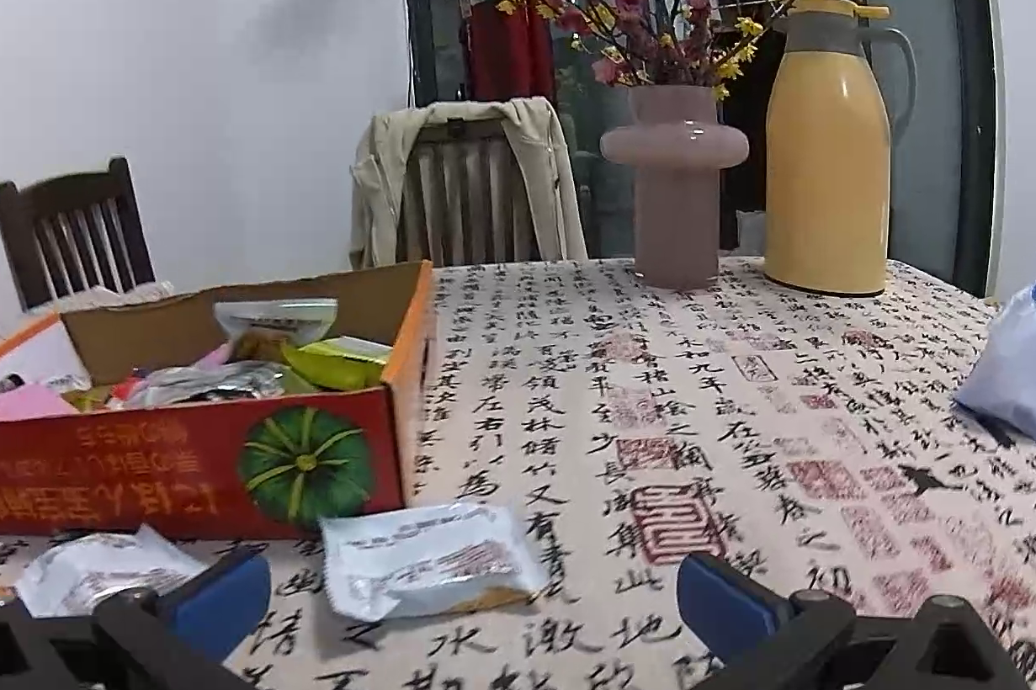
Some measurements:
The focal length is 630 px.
Relative to the yellow thermos jug, is the camera's pointing error a rightward one?
=> No
To set a sponge in the opposite half of the image from the part of the box located at (223, 467), should the robot put it in the right or left half?
=> Right
A point further along the ray from the white packet located at (453, 558) past the yellow thermos jug lies on which side of the yellow thermos jug, right or left?
=> Right
If someone looks at a mirrored copy of this photo, which side, right or left, should they search for the box located at (223, 467)?
=> Right
Reading the picture as a north-up map, is the yellow thermos jug further north than the white packet located at (453, 558)?
=> Yes
